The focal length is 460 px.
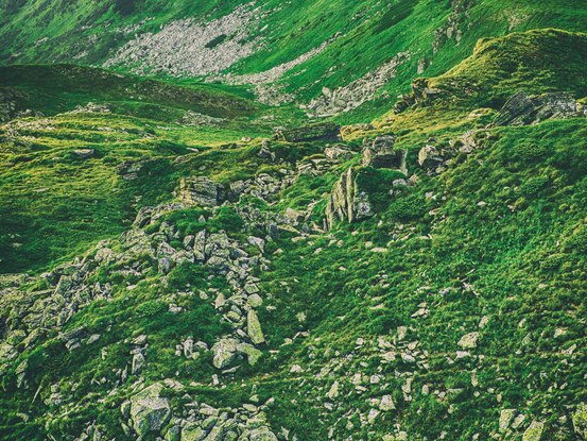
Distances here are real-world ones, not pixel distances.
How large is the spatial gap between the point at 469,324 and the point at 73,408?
20.5 metres

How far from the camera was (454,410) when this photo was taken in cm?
1874

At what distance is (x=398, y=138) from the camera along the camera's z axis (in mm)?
46224

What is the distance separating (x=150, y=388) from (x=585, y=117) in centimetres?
3390

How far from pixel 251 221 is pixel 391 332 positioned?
15.5m

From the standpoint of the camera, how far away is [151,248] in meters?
33.2

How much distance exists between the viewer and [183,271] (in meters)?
30.0

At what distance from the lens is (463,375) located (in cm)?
2001

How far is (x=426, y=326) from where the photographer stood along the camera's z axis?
76.5ft

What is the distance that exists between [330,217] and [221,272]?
1067 centimetres

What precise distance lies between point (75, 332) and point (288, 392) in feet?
45.6

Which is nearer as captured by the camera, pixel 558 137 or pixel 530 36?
pixel 558 137

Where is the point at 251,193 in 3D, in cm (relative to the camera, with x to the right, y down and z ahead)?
(-434, -272, 4702)

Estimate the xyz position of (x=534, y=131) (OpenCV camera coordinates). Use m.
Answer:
(17.71, -6.55, 32.98)

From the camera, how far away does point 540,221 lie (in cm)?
2584

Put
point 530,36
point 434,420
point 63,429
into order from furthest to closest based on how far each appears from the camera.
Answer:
point 530,36, point 63,429, point 434,420

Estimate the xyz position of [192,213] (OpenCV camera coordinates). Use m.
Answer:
(-7.81, -0.58, 35.72)

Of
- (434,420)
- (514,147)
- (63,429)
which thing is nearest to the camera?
(434,420)

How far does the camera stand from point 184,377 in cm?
2350

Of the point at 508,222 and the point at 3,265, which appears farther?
the point at 3,265

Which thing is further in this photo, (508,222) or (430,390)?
(508,222)

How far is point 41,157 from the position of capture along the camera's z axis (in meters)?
71.7

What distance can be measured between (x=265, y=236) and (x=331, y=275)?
6930 millimetres
